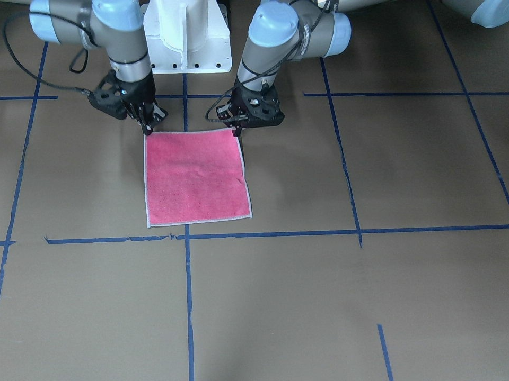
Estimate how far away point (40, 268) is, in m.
0.788
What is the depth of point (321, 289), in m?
0.800
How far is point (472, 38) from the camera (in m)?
1.129
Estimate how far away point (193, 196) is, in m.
0.870
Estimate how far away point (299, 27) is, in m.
0.629
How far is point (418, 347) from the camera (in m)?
0.756
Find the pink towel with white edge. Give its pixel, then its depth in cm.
(195, 177), 89.3 cm
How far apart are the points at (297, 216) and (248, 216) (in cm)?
11.7
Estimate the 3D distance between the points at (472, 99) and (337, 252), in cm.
63.1
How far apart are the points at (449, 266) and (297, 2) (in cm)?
67.1
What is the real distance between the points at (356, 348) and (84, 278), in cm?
58.5
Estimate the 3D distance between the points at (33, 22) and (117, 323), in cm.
58.5
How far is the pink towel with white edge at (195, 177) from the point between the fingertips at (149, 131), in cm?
15.4
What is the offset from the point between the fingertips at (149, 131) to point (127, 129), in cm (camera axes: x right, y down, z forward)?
-6.8, -1.8, 7.2
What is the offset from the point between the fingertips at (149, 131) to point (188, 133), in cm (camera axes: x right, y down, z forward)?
8.8, -0.8, 7.9
